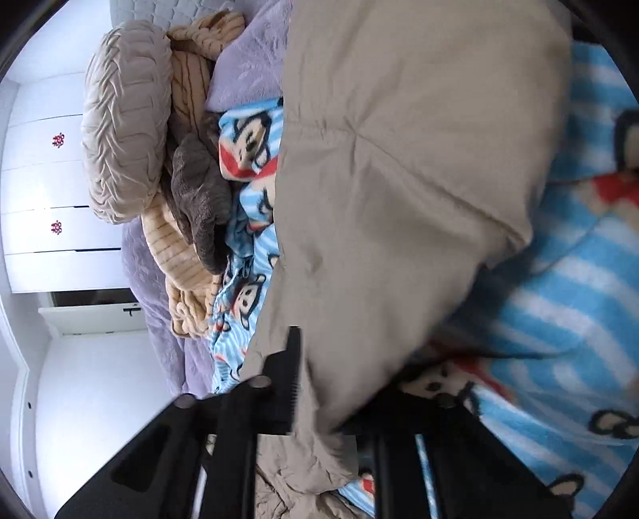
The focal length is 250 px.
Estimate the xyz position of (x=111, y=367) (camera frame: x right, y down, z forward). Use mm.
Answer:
(-2167, 1019, 1824)

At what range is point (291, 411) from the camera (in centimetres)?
6.7

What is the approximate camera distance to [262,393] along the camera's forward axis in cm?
7.1

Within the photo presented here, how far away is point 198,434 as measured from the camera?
0.192 feet

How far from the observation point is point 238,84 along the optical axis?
152 mm

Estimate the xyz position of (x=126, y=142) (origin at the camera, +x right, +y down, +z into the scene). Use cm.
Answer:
(-20.6, -14.3, 18.2)

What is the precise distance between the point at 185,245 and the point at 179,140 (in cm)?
17.8

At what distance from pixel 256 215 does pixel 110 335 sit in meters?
3.248

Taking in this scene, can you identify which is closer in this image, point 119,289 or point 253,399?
point 253,399

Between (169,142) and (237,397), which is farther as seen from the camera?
(169,142)

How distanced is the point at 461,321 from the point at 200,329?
45.6 centimetres

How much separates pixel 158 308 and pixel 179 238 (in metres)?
0.463

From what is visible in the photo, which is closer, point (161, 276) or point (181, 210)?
point (181, 210)

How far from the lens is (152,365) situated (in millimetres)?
2114

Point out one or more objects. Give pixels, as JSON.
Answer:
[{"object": "ribbed cushion", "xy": [124, 119]}]

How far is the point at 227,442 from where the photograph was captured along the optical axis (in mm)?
49

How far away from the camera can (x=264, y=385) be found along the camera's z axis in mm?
74

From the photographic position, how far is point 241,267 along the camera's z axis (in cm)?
28.4
